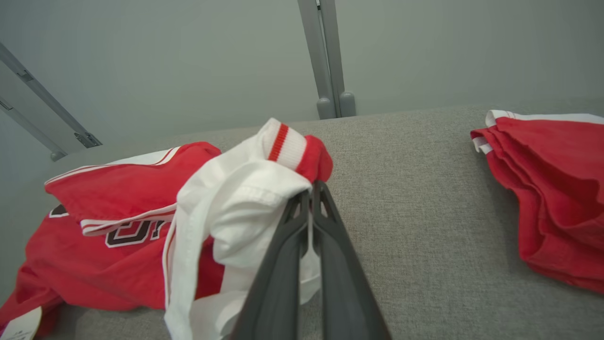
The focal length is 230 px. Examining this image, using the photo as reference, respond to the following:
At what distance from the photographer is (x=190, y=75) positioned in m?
0.624

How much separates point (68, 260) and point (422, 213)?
0.271 m

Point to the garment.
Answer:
(236, 198)

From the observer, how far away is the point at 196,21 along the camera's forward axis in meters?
0.522

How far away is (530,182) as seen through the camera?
13.8 cm

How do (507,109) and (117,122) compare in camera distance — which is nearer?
(507,109)

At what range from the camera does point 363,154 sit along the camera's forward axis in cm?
24.8

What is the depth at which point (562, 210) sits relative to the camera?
0.380 ft

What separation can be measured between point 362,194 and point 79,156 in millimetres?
555

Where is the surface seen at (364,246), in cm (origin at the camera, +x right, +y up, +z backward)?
(4.7, -5.7, -17.3)

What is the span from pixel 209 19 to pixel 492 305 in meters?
0.648

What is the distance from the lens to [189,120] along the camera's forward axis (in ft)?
2.432

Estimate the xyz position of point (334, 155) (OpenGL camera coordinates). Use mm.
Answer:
(36, 16, -257)

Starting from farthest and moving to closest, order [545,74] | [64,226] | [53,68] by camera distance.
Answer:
1. [53,68]
2. [545,74]
3. [64,226]

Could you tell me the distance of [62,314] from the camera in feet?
0.630

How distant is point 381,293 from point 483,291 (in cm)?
6.0

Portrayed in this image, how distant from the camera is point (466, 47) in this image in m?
0.465

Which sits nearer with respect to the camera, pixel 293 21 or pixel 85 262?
pixel 85 262
